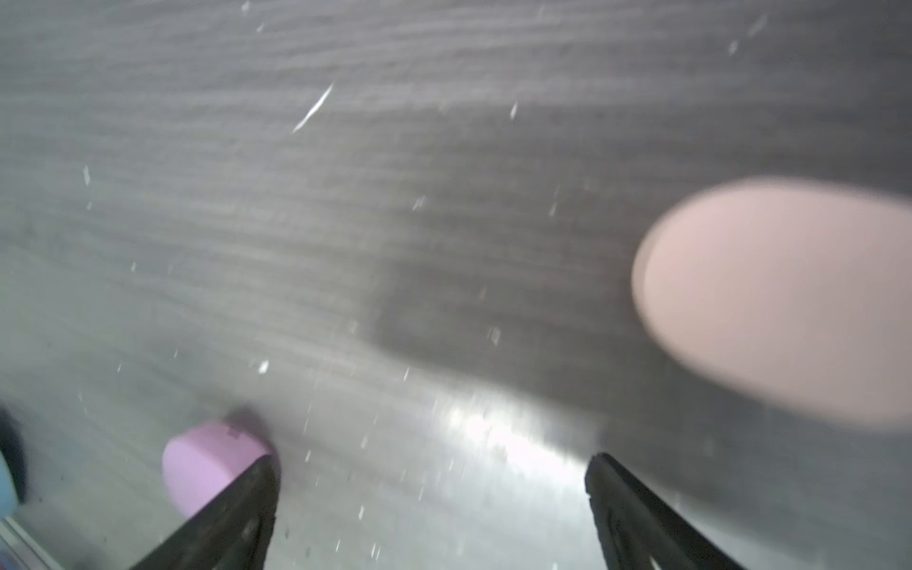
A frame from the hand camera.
Is the lilac charging case at x=210, y=454 further left than the gripper is?
1. No 2. Yes
2
How far forward is the lilac charging case at x=210, y=454, measured from the fingertips along where the gripper points?
1. 4cm 2. 9cm
1
